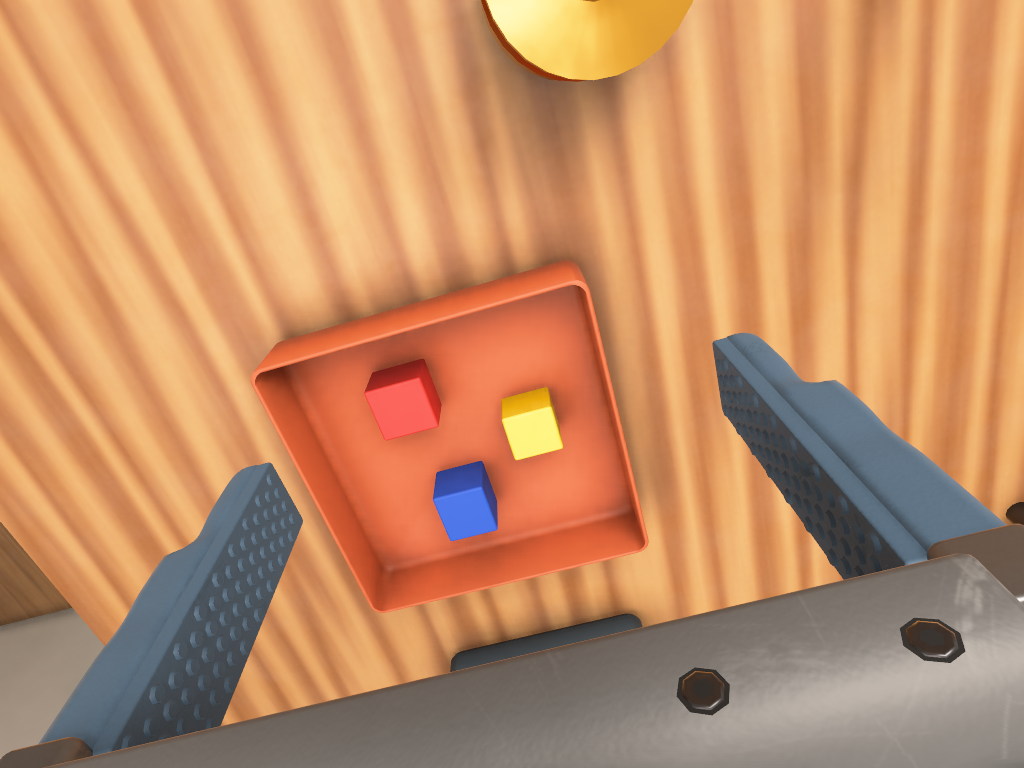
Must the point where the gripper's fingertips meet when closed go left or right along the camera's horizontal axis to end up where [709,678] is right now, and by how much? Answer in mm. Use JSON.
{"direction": "right", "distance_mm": 23}

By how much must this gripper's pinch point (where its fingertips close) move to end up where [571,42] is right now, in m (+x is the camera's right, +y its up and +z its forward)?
(0.030, 0.163, 0.117)

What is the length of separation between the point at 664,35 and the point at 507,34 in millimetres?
69

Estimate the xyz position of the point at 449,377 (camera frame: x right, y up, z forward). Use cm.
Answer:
(-4.5, 0.5, 44.3)

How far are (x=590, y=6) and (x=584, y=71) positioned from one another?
0.025m

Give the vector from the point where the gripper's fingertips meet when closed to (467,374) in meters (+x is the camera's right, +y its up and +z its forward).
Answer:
(-0.028, 0.020, 0.289)

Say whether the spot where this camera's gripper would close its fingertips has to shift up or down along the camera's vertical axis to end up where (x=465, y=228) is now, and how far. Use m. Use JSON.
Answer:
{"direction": "up", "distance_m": 0.114}

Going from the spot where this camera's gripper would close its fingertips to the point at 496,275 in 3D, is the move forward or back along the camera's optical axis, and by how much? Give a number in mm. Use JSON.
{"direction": "forward", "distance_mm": 261}

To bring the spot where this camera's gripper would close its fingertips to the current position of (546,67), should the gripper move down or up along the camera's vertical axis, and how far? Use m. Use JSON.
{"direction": "up", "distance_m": 0.155}

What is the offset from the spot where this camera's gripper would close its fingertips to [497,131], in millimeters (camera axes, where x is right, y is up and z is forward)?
(-5, 166, 221)

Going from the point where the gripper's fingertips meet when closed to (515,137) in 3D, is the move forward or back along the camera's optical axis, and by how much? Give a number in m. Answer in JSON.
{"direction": "forward", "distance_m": 0.223}

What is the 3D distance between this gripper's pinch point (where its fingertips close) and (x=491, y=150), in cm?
27.5

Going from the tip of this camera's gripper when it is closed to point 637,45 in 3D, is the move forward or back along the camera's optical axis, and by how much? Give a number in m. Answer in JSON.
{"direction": "forward", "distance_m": 0.119}

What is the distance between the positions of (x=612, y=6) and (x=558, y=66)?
0.032m

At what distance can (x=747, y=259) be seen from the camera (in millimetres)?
416

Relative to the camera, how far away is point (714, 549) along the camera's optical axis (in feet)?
1.737

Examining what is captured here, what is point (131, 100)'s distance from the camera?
1.183 feet

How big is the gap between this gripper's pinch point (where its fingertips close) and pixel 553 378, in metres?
0.295

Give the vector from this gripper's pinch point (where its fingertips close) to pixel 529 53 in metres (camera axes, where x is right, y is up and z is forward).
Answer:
(0.012, 0.159, 0.120)

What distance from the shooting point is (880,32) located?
0.358 metres
